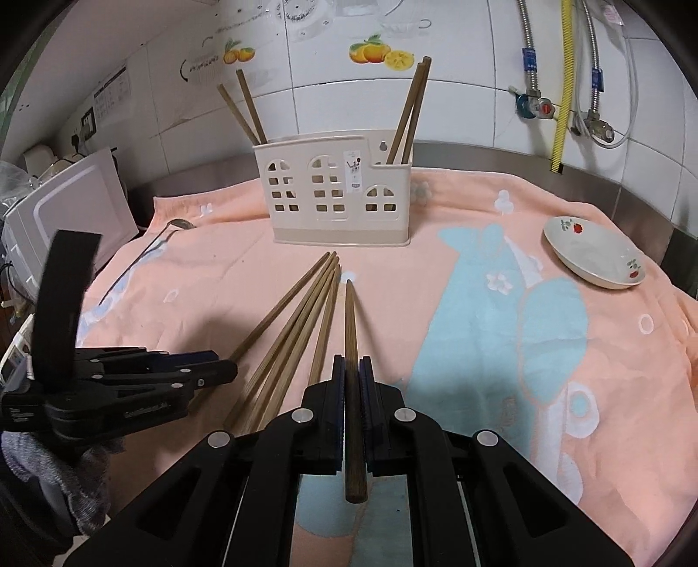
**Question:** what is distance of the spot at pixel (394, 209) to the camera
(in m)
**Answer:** 0.309 m

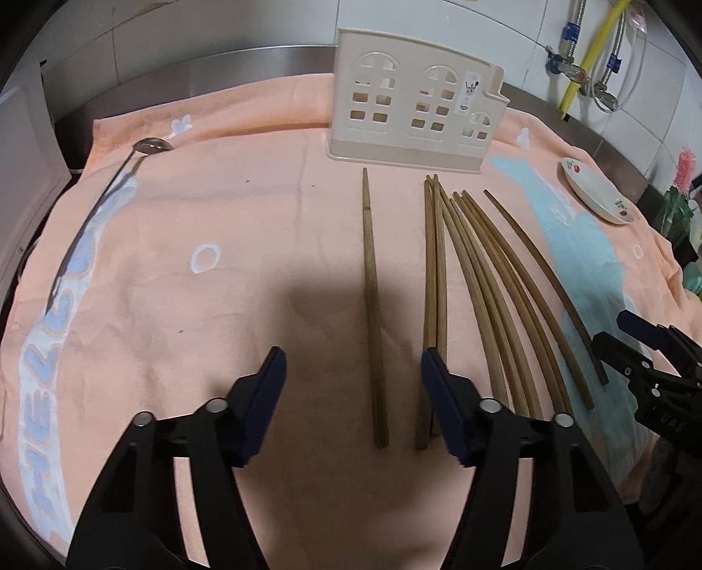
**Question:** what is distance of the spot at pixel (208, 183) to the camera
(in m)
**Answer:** 0.219 m

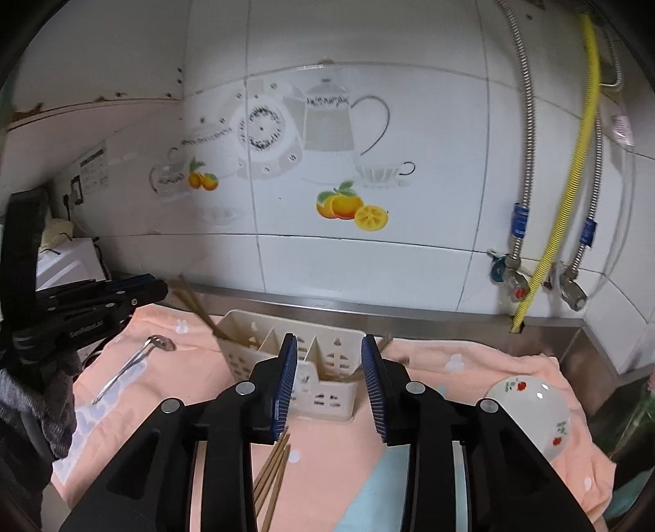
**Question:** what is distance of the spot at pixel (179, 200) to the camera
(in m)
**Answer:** 0.383 m

